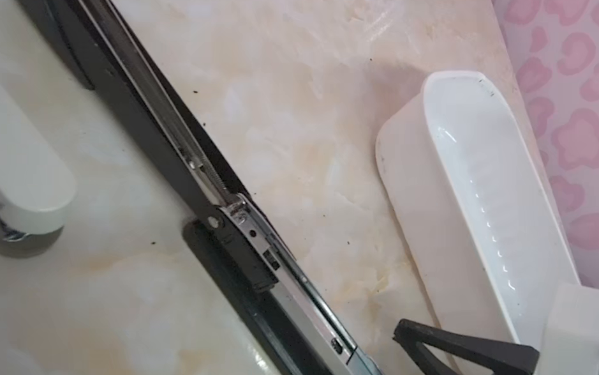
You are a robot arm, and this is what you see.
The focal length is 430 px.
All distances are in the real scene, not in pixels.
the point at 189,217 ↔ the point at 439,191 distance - 0.165 metres.
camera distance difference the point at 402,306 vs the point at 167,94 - 0.088 metres.
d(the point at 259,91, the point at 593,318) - 0.227 metres.
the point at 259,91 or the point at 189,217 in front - The point at 189,217.
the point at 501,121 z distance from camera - 0.394 metres.
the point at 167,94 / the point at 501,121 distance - 0.310 metres.
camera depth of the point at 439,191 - 0.290 metres.
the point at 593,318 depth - 0.139 metres.
